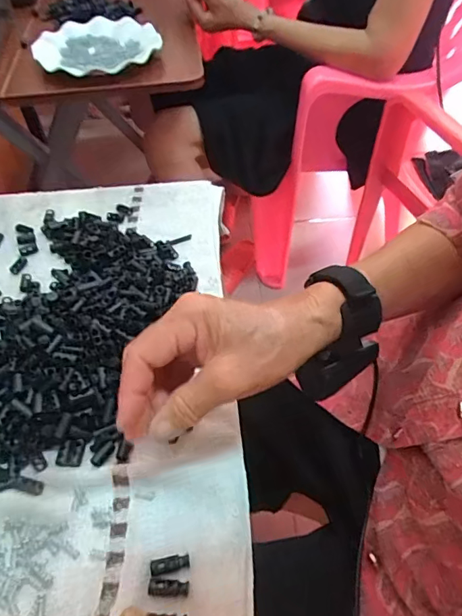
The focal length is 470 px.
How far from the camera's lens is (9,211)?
1.756 ft

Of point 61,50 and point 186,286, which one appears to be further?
point 61,50

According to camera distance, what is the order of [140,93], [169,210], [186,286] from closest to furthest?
[186,286]
[169,210]
[140,93]

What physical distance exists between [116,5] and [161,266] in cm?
60.5

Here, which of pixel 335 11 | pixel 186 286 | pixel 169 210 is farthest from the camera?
pixel 335 11

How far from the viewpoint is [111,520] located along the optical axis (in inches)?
13.09

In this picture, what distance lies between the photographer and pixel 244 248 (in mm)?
1149

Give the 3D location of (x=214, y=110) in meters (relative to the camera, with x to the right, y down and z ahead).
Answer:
(-0.030, -0.357, 0.841)

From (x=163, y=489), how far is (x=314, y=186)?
3.185 ft

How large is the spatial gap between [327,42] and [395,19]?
112mm

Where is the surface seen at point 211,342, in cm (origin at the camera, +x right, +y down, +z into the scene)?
(-1.1, 2.0, 28.8)

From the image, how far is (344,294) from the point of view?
0.322m

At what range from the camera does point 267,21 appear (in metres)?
0.745

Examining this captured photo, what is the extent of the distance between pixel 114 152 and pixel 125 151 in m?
0.033

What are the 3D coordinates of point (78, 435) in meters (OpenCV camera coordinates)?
(-0.113, 0.094, 0.362)

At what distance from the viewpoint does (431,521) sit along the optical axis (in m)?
0.321

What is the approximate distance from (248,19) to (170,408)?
68.8cm

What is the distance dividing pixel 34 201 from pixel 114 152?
926 millimetres

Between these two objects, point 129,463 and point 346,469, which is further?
point 346,469

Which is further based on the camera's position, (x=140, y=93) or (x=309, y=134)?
(x=309, y=134)

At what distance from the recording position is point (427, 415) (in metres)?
0.301

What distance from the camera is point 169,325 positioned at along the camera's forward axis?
28.6cm

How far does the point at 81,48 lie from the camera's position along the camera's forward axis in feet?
2.355
